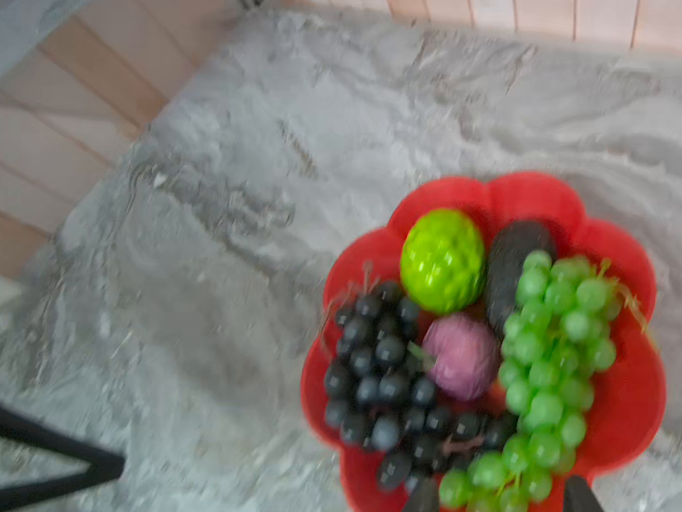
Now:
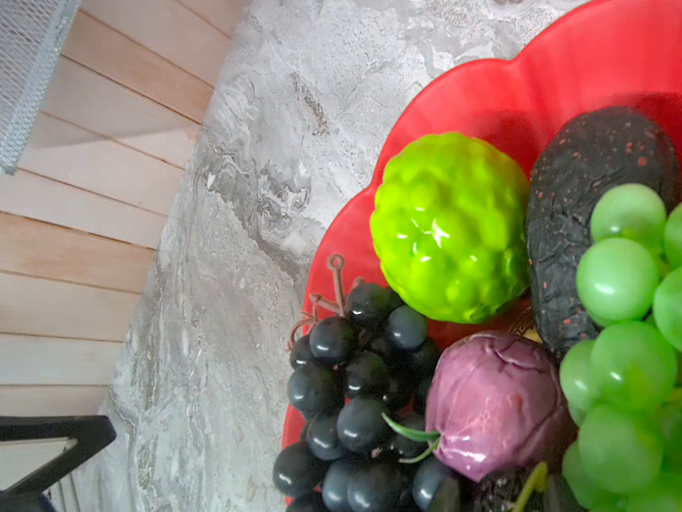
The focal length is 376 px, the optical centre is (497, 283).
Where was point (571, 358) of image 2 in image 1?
[511, 317]
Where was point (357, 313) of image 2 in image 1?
[384, 296]
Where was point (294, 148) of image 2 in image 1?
[277, 178]
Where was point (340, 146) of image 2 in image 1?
[329, 189]
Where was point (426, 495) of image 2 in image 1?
[421, 393]
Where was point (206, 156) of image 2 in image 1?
[154, 157]
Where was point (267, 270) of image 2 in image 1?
[236, 270]
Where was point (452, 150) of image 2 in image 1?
[458, 221]
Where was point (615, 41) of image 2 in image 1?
[534, 191]
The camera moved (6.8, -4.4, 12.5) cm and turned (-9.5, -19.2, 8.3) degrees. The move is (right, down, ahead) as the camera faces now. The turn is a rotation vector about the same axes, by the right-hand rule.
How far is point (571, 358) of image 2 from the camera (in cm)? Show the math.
Same point in image 1: (511, 317)
Lens distortion: small
Without the rotation = (511, 317) rotated by (9.5, 19.2, -8.3) degrees = (644, 242)
Parallax in y = 242 - 358 = -116 px
Pixels from centre = 242 - 283 = -41 px
Depth = (focal length · move down - pixels from centre · move ahead) / parallax = (376 · (-4.4) - (-41) · 12.5) / (-116) = (-1654.4 - (-512.5)) / (-116) = -1141.9 / (-116) = 9.8 cm
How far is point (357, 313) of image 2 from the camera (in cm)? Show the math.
Same point in image 1: (384, 296)
Lens distortion: small
Without the rotation = (384, 296) rotated by (9.5, 19.2, -8.3) degrees = (511, 240)
Parallax in x = 511 - 357 = 154 px
Pixels from centre = 511 - 497 = 14 px
Depth = (focal length · move right - pixels from centre · move ahead) / parallax = (376 · 6.8 - 14 · 12.5) / 154 = (2556.8 - 175) / 154 = 2381.8 / 154 = 15.5 cm
